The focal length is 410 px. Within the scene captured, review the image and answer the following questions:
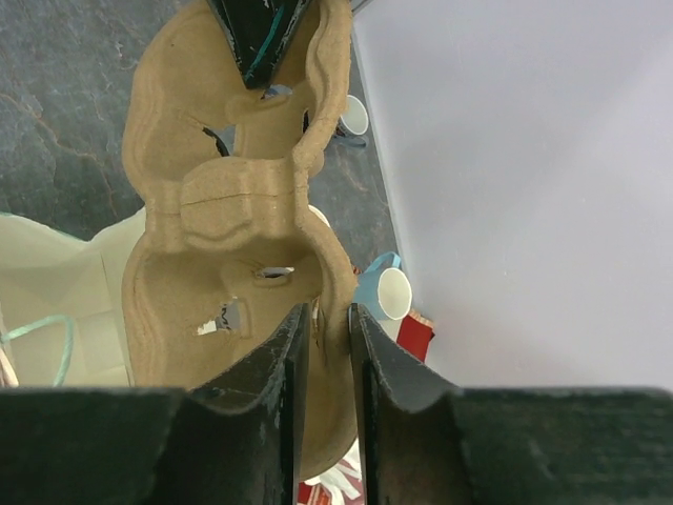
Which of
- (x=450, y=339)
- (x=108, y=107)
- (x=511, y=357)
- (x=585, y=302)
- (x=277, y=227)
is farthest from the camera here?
(x=450, y=339)

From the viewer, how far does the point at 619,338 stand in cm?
62.2

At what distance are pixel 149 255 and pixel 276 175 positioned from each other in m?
0.063

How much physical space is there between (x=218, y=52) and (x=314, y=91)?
7.8 centimetres

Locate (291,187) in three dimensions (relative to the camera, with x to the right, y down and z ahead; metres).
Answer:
(-0.016, -0.024, 0.151)

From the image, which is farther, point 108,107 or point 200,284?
point 108,107

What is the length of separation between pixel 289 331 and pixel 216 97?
0.148 m

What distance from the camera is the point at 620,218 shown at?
0.600m

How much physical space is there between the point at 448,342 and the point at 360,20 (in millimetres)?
705

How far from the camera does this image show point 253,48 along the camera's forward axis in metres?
0.187

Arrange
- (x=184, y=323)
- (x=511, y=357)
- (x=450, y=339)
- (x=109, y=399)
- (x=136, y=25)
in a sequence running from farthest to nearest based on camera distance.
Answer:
(x=450, y=339) > (x=511, y=357) > (x=136, y=25) > (x=184, y=323) > (x=109, y=399)

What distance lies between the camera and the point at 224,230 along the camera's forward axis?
6.09 inches

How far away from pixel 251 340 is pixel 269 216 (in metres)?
0.071

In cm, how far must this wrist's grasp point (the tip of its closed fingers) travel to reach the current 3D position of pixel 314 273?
2.9

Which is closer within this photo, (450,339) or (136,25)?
(136,25)

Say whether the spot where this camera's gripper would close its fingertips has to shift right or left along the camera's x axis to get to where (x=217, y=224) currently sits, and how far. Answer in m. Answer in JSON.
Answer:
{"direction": "left", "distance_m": 0.043}

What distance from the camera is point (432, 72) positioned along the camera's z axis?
77.6 centimetres

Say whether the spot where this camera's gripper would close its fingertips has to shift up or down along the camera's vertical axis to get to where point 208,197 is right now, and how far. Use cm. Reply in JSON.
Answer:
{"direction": "up", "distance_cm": 4.2}

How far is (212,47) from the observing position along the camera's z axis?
7.92 inches

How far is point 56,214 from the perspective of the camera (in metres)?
0.463

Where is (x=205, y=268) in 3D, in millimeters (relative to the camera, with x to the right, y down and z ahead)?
(-57, 7, 181)

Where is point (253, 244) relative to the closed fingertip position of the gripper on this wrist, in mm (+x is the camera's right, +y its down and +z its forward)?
(-30, -24, 11)

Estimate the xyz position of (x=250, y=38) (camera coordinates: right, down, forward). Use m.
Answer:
(-0.038, -0.096, 0.183)

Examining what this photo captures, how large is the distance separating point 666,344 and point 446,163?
44.8 cm

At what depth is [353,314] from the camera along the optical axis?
0.131 metres

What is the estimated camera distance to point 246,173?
152 mm

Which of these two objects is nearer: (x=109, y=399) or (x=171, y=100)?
(x=109, y=399)
